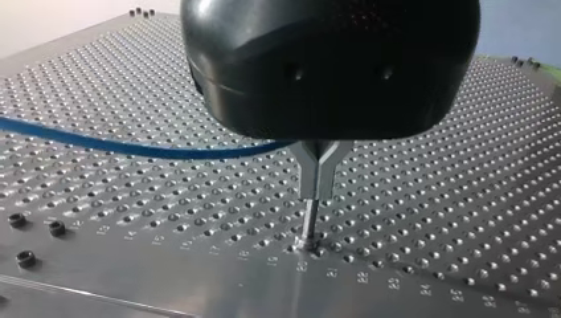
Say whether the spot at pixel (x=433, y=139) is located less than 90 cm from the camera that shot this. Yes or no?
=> Yes
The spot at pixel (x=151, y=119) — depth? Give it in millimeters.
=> From where the picture was taken, the spot at pixel (x=151, y=119) is about 429 mm away.
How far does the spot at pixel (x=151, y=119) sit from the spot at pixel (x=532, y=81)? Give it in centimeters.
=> The direct distance between the spot at pixel (x=532, y=81) and the spot at pixel (x=151, y=119) works out to 61.0 cm.
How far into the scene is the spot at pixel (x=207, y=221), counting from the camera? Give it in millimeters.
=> The depth of the spot at pixel (x=207, y=221) is 297 mm.
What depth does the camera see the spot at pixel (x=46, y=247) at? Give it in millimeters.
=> Looking through the camera, the spot at pixel (x=46, y=247) is about 262 mm away.
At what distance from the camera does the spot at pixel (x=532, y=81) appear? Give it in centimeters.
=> The spot at pixel (x=532, y=81) appears at a camera distance of 66.9 cm.
